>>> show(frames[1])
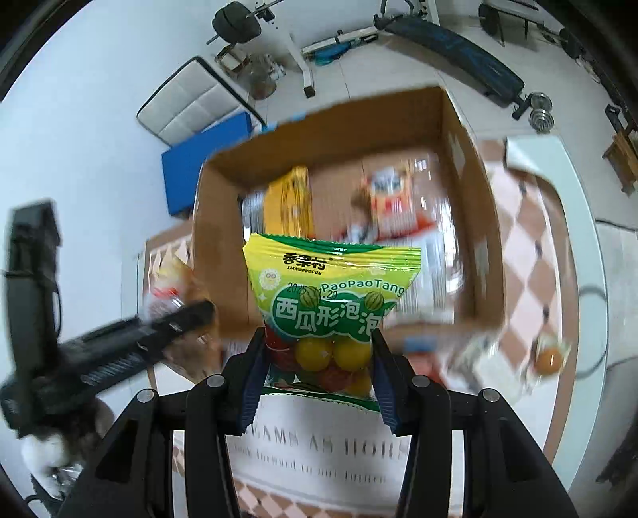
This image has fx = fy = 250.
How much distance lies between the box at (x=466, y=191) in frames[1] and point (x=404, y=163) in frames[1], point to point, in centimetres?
10.7 centimeters
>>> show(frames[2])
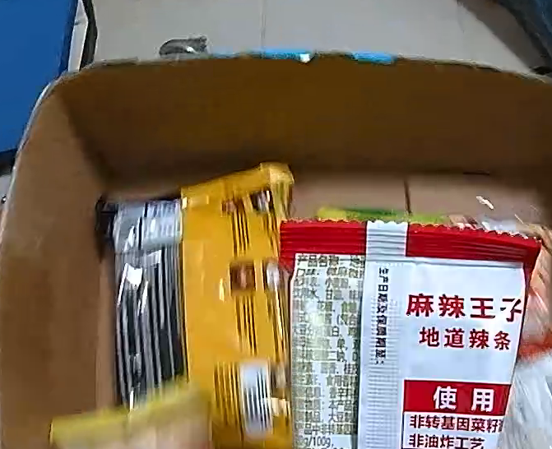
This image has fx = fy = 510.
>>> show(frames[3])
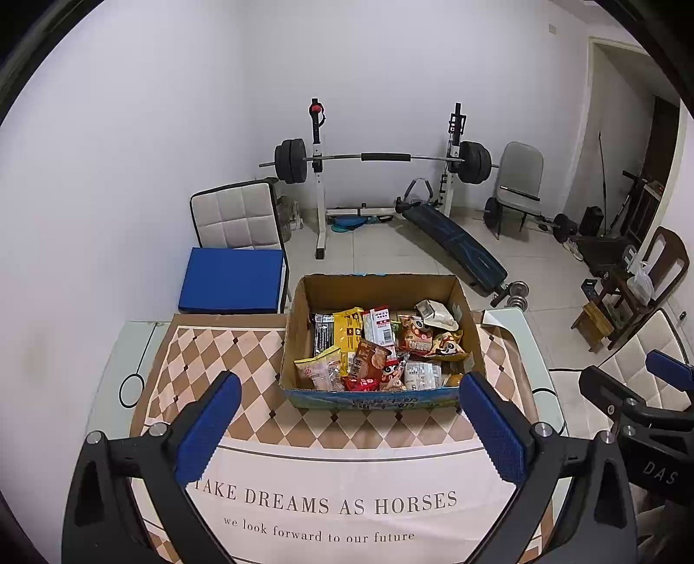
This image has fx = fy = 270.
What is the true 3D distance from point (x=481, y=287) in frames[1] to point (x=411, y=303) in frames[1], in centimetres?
8.2 centimeters
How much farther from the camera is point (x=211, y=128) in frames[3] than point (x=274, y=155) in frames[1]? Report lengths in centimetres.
73.1 centimeters
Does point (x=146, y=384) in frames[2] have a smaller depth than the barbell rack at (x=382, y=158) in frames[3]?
Yes
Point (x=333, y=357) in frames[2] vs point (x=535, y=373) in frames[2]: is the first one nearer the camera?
Yes
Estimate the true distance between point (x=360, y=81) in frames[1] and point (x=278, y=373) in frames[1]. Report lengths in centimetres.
165.0 centimeters
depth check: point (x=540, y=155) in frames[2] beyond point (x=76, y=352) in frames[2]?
Yes
